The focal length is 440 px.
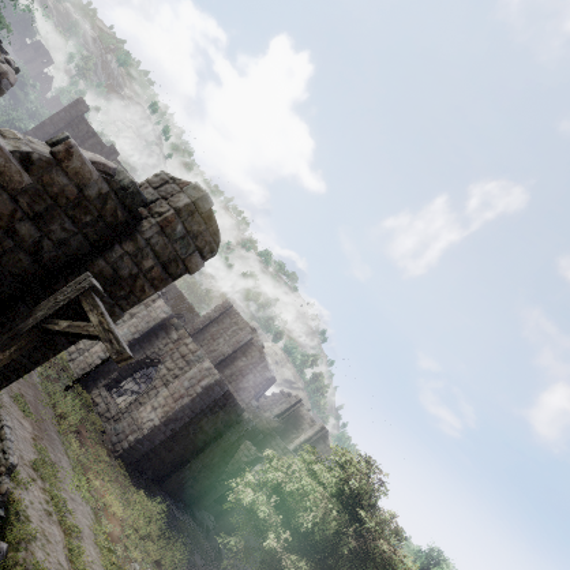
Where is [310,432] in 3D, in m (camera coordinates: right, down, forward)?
(2.60, 16.29, 46.49)

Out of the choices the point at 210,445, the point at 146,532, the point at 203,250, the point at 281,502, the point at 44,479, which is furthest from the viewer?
the point at 210,445

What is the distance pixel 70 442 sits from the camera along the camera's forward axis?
14.9 m

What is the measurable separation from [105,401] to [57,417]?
493cm

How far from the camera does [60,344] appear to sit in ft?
24.9

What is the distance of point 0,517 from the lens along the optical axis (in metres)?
7.97

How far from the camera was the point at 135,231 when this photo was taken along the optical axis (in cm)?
744

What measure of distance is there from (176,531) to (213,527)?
853cm

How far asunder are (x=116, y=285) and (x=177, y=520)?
17486mm

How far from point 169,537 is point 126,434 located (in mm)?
4823

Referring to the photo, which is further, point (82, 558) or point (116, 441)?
point (116, 441)

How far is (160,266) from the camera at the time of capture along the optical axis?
7.96m

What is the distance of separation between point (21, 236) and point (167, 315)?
53.2 feet

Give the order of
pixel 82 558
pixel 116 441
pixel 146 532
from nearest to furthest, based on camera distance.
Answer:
pixel 82 558 → pixel 146 532 → pixel 116 441

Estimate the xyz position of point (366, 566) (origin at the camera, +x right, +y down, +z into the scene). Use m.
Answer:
(2.84, 10.02, 14.72)

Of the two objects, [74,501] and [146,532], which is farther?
[146,532]

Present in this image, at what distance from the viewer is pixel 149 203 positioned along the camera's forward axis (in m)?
7.83

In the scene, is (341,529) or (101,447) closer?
(341,529)

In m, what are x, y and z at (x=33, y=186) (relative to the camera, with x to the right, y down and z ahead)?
(-3.63, -1.39, 6.25)

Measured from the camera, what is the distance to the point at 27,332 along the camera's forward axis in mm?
5348

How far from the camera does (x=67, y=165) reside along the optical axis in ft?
21.0

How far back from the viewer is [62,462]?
42.3 ft

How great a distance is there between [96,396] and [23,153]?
1736 cm
